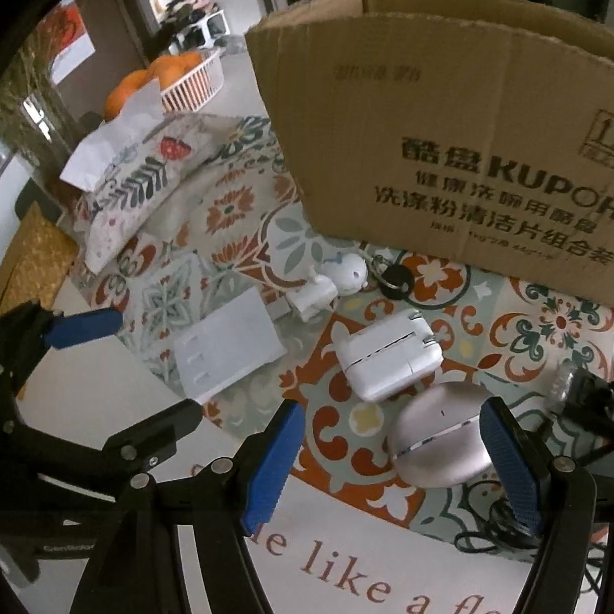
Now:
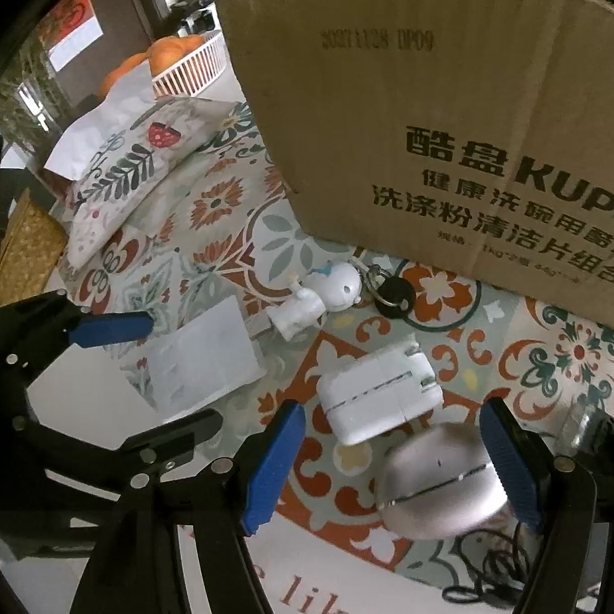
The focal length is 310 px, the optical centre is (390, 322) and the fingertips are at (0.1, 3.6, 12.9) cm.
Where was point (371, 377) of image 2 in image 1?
[382, 340]
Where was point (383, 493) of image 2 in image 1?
[395, 448]
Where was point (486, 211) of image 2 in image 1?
[468, 202]
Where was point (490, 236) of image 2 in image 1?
[473, 223]
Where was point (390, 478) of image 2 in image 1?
[400, 434]
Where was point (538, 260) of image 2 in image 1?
[515, 241]
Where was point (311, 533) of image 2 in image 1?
[330, 496]
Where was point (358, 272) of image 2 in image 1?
[364, 261]
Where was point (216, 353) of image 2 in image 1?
[239, 338]
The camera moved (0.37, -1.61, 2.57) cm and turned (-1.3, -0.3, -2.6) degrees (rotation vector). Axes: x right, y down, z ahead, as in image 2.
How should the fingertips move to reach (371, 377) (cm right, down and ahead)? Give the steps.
Same point in image 1: (382, 340)
Lens distortion: small
With the camera's turn undone = (382, 340) rotated by (1.3, 0.3, 2.6) degrees = (383, 333)
Disparity in y = 333 - 377 = -44 px
Pixels from centre = 333 - 322 = 11 px
Depth = (focal length * move down - pixels from centre * move ahead) / disparity = (310 * (-1.61) - 11 * 2.57) / (-44) = (-499.1 - 28.27) / (-44) = -527.37 / (-44) = 12.0 cm
Right of the camera = (x - centre x) * depth / focal length = (371 - 390) * 12.0 / 310 = -0.7 cm
Down from the camera = (y - centre y) * depth / focal length = (377 - 322) * 12.0 / 310 = 2.1 cm
Offset = (right, down, depth) - fingertips = (-0.7, 2.1, 12.0) - (0.1, 3.6, 12.9) = (-0.8, -1.5, -0.9) cm
If I closed now, would that point be between the fingertips? maybe
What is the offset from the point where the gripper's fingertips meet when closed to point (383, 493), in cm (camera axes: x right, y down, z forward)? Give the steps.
Same point in image 1: (395, 448)
Lens distortion: too large to triangulate
Depth by eye: about 11.6 cm
Right of the camera: about -0.3 cm
Down from the camera: about 7.2 cm
Offset = (right, down, depth) - fingertips = (-0.3, 7.2, 11.6) - (0.1, 3.6, 12.9) = (-0.4, 3.6, -1.3) cm
If I closed now, would that point be between the fingertips? no
